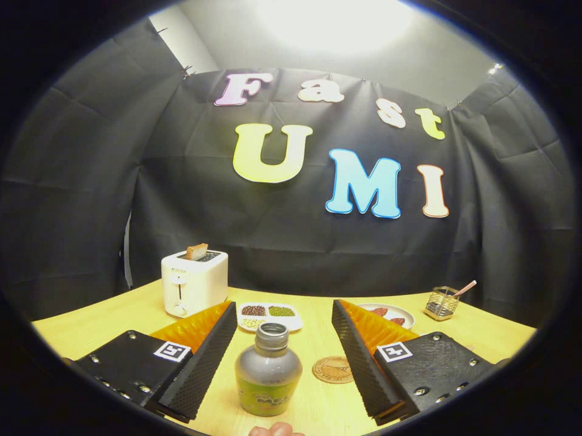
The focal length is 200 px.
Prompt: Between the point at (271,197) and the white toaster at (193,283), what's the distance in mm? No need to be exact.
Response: 471 mm

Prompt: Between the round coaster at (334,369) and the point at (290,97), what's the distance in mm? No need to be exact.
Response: 1127 mm

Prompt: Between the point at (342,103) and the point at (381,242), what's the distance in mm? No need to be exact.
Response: 781 mm

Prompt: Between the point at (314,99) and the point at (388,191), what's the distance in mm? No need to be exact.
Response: 621 mm

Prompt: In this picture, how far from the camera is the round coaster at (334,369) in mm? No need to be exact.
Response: 212 mm

